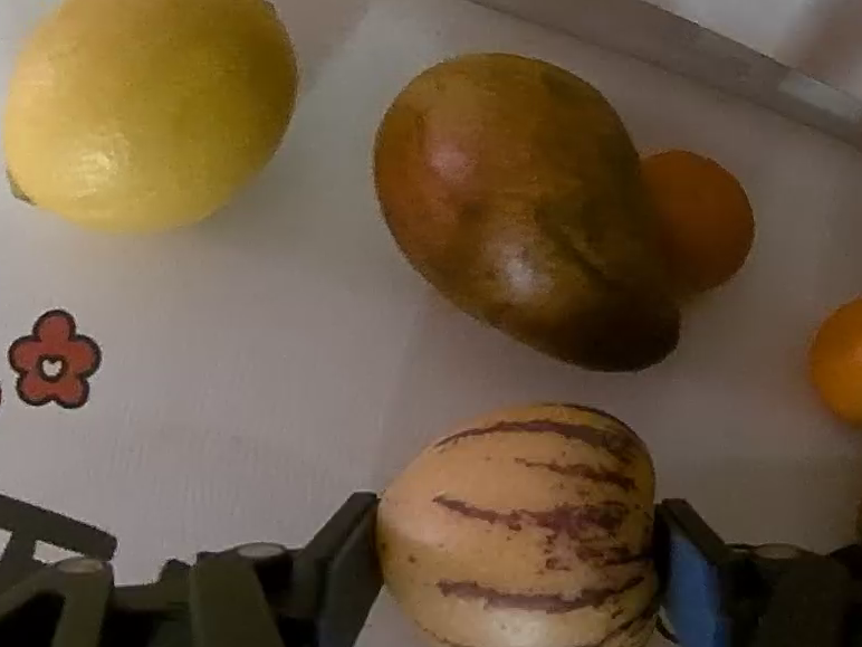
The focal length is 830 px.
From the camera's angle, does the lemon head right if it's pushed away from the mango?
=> No
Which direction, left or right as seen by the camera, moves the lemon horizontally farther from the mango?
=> Left
